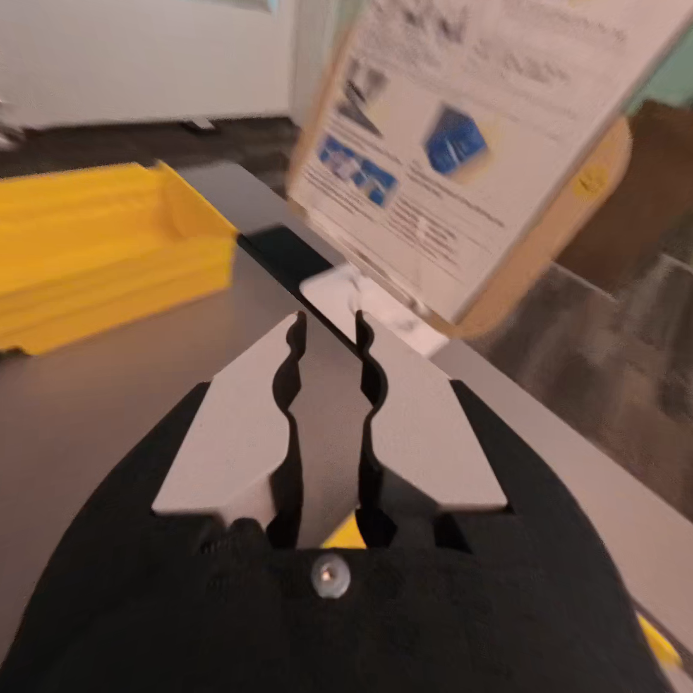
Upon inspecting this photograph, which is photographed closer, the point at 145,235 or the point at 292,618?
the point at 292,618

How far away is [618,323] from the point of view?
2.111 meters

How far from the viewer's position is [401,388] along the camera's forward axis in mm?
93

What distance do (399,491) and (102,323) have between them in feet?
1.569

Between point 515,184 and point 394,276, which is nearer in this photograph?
point 515,184

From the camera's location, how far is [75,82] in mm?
2048

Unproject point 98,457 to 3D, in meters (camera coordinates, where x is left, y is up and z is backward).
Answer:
(0.252, -0.113, -0.331)

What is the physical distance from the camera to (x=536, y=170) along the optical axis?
11.86 inches

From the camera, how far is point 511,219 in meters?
0.321

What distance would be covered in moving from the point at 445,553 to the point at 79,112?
319.6 cm

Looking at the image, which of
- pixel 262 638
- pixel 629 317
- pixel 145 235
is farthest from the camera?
pixel 629 317

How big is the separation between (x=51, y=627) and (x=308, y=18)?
3.757m

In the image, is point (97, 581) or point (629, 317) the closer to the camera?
point (97, 581)

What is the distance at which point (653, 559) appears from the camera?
39.9 centimetres

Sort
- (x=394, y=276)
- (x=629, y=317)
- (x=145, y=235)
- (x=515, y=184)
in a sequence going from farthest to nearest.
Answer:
(x=629, y=317), (x=145, y=235), (x=394, y=276), (x=515, y=184)

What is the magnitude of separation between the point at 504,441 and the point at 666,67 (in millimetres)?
7038

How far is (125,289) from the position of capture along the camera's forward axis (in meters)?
0.401

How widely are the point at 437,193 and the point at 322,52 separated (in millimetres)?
3286

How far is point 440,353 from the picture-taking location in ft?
1.772

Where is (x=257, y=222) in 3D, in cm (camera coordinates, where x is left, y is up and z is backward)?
(18.0, 24.9, -66.0)

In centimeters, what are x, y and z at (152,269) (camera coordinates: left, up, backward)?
(24.3, 9.7, -40.8)

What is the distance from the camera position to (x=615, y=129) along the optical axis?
0.270 meters

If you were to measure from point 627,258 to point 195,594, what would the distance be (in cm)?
281.6
